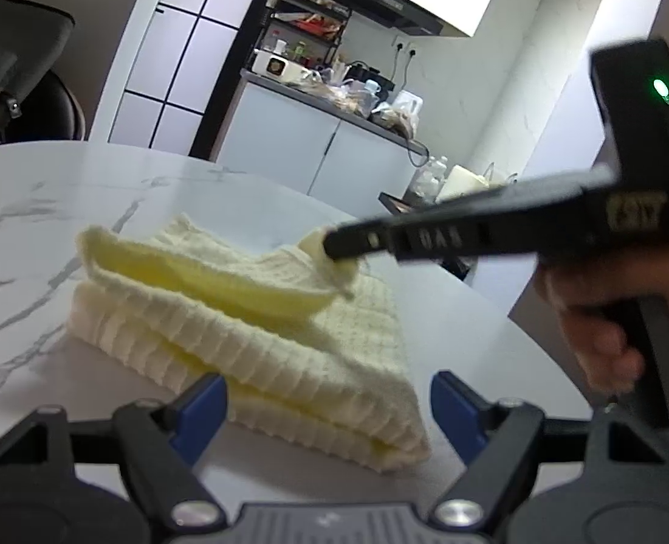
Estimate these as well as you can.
- Of point (51,271) and point (443,86), which sits deeper in the scene?
- point (443,86)
- Of point (71,235) and point (523,311), which sits deeper in the scene?
- point (523,311)
- Of point (268,203) and point (143,223), which sits deeper in the scene?
- point (268,203)
